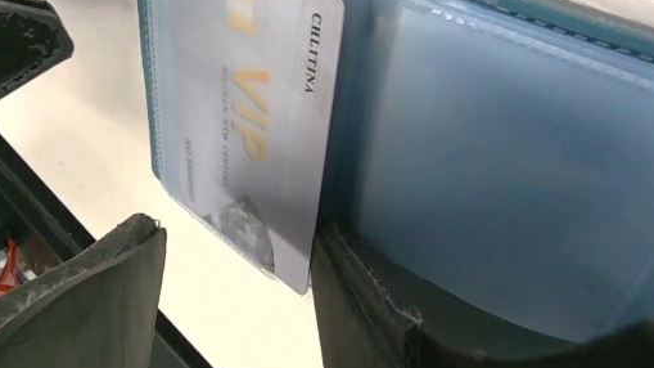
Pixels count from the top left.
How far left or right of the fingertips is the wallet at 544,147, in centimetres? Round it.
Answer:
right 5
Need depth of the wallet at 544,147 from the camera. Use centimetres. Round it.
Answer:
9
